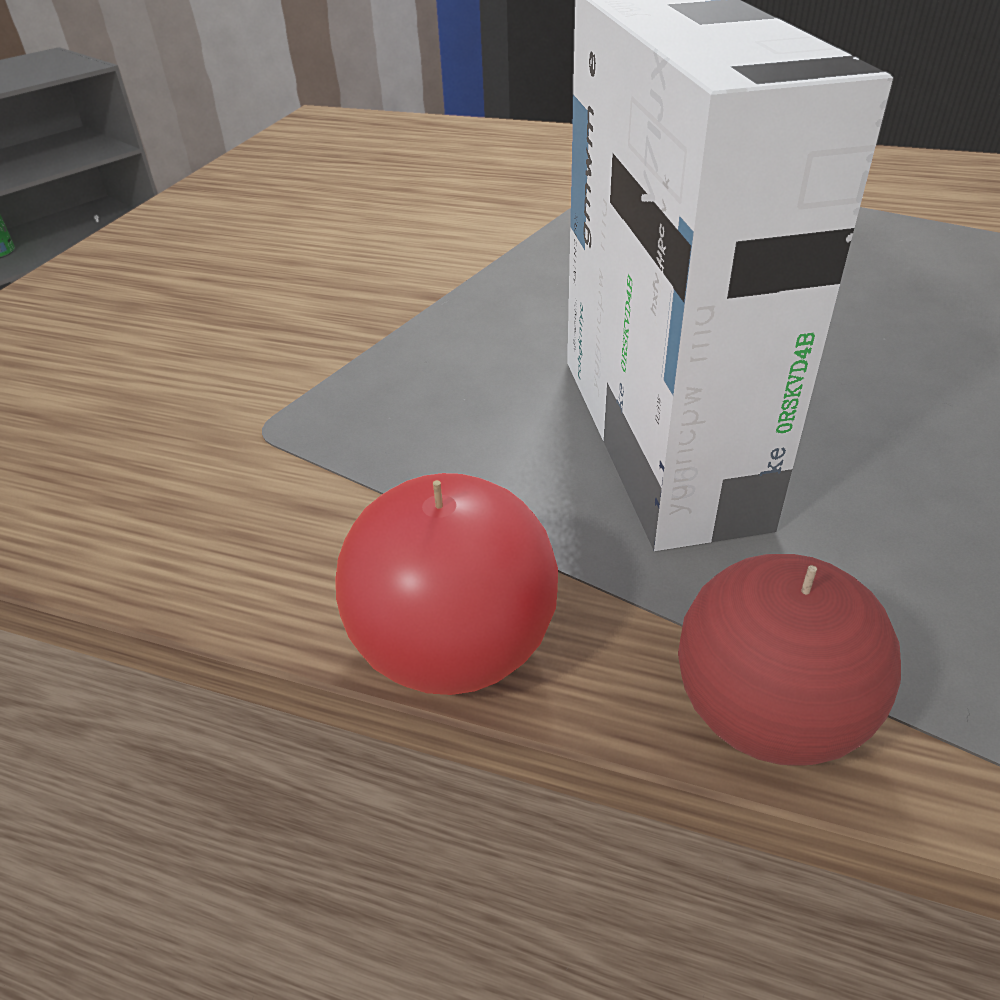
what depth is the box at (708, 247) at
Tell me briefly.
Around 270 mm.
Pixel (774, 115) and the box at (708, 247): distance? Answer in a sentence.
My estimate is 42 mm.
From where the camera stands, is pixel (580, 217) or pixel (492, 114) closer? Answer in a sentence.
Pixel (580, 217) is closest.
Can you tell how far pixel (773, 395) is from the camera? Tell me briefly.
315 mm or so.
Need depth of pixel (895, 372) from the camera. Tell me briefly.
460 mm, roughly.
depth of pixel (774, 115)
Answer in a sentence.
Its depth is about 245 mm.
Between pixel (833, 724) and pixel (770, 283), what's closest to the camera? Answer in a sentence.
I'd say pixel (833, 724).
